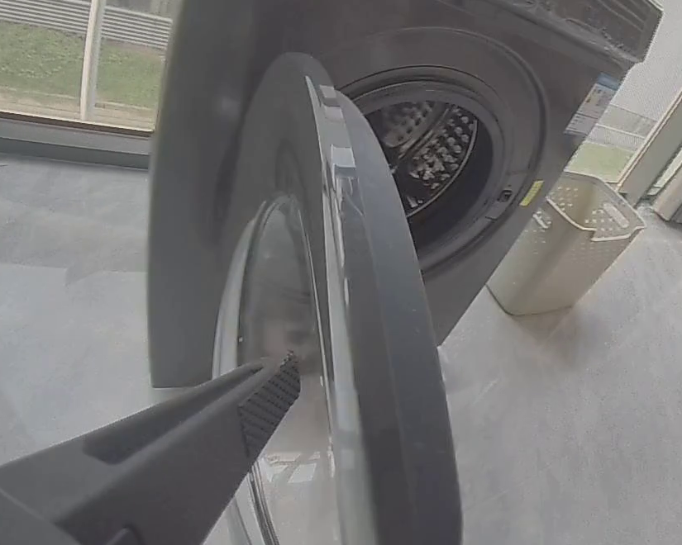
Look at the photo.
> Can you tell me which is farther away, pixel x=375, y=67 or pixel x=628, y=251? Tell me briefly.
Pixel x=628, y=251, I'd say.
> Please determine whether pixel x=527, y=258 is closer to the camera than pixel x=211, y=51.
nope
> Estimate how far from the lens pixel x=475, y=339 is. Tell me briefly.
Approximately 1052 millimeters.
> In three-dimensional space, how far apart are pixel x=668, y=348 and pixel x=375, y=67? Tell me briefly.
About 1406 millimeters apart.
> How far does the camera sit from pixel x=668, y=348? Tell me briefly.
Roughly 1199 millimeters from the viewpoint.
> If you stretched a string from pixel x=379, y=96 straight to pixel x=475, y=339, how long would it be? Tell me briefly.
Roughly 778 millimeters.
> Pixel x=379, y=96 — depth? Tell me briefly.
423 millimeters, roughly.
